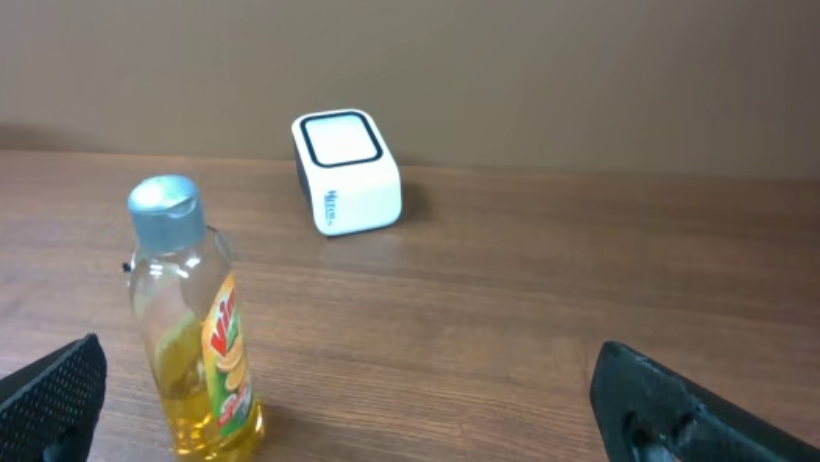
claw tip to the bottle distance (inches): 6.0
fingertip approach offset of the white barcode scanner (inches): 14.6
